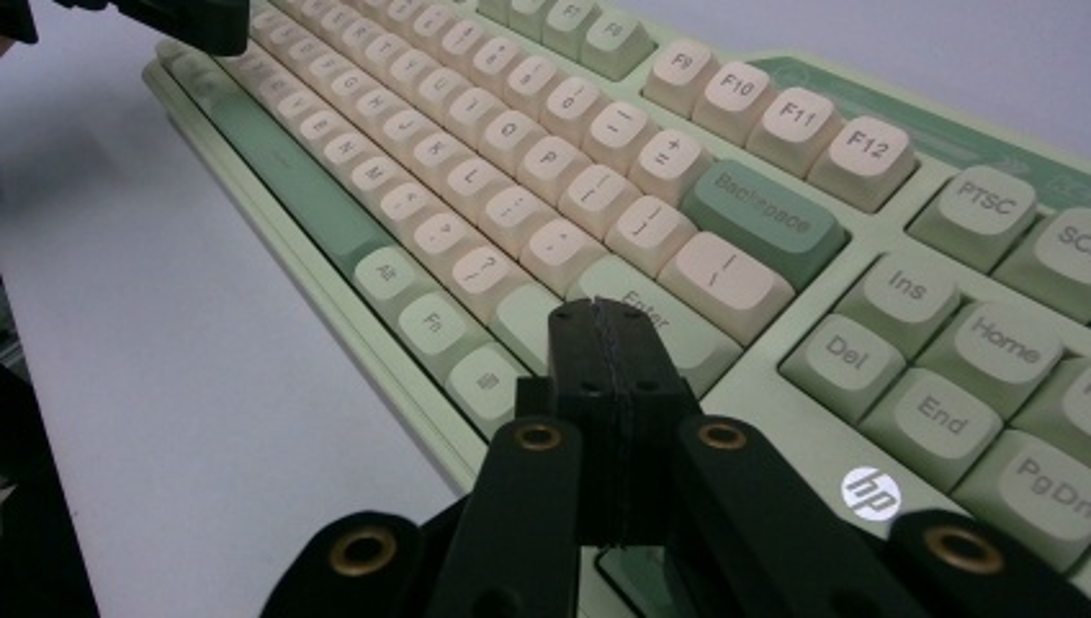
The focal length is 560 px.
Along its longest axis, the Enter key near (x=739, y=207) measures 3.6 centimetres.
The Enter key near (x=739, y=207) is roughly 1.7 centimetres across.
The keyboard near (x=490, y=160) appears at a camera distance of 17.3 centimetres.
